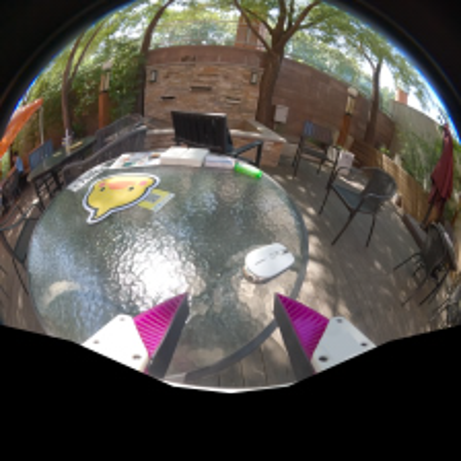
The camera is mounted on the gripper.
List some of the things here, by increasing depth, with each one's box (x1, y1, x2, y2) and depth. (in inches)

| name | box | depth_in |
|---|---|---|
| white computer mouse | [245, 243, 294, 282] | 11.5 |
| yellow cartoon sticker | [82, 173, 161, 224] | 15.7 |
| green highlighter | [235, 163, 261, 179] | 22.3 |
| open book | [161, 146, 210, 167] | 22.5 |
| black metal chair | [62, 128, 146, 185] | 32.1 |
| black metal chair | [171, 111, 263, 167] | 40.6 |
| black metal chair | [319, 167, 397, 247] | 47.4 |
| black metal chair | [95, 113, 144, 152] | 62.8 |
| black metal chair | [292, 121, 338, 177] | 92.4 |
| wall lantern | [249, 70, 259, 84] | 114.4 |

